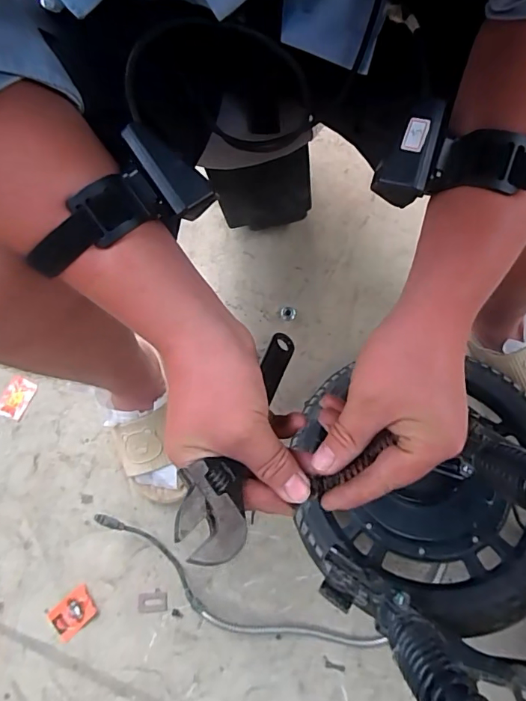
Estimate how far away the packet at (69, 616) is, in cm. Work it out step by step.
Opposite edges: (54, 628), (92, 596)
True size ≈ 7.9 cm
Size in pixels = sqrt((92 - 54)^2 + (628 - 596)^2) = 50 px
Focal length ≈ 450 px
Depth = focal length * true size / size in pixels = 450 * 7.9 / 50 = 71.1 cm
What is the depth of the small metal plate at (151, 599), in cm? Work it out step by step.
Opposite edges: (137, 601), (167, 601)
True size ≈ 4.7 cm
Size in pixels = 167 - 137 = 30 px
Depth = focal length * true size / size in pixels = 450 * 4.7 / 30 = 70.5 cm
